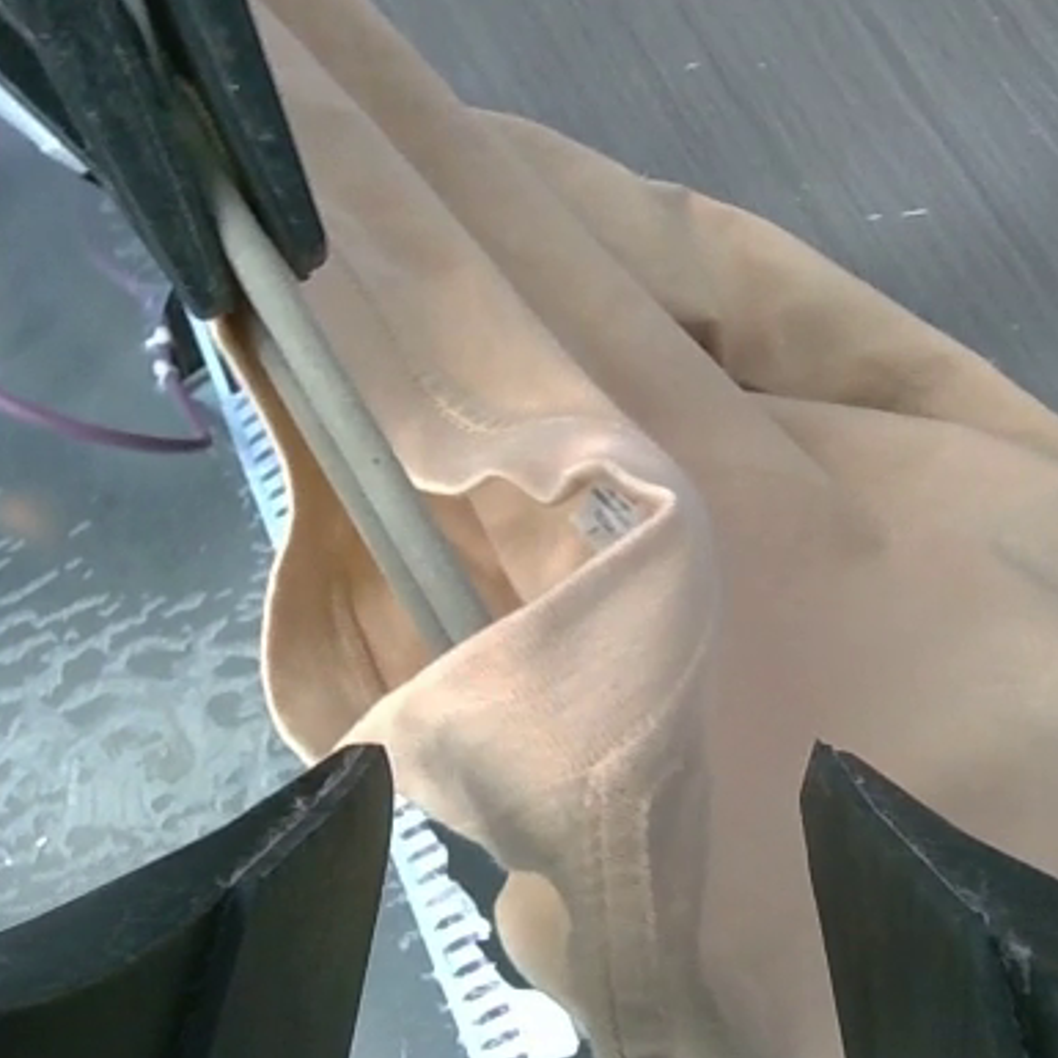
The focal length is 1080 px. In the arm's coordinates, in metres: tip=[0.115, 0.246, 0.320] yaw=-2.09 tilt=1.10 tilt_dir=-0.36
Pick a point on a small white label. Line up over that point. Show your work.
Small white label: at (608, 512)
Where the gripper would land: (593, 762)
Gap right in the image ≈ -0.003 m
Gap up in the image ≈ 0.041 m
Image right, in the arm's axes = (cos(yaw), sin(yaw)) = (cos(-2.09), sin(-2.09)) = (-0.496, -0.868)
Image up, in the arm's axes = (-sin(yaw), cos(yaw)) = (0.868, -0.496)
Move = gap right · image right + gap up · image up = -0.003 · (-0.496, -0.868) + 0.041 · (0.868, -0.496) = (0.037, -0.018) m
Goal = tip + move = (0.115, 0.246) + (0.037, -0.018) = (0.152, 0.228) m
Length of the move = √(0.037² + (-0.018)²) = 0.041 m
Lined up already (within 0.02 m)? 0.041 ≥ 0.02, so no
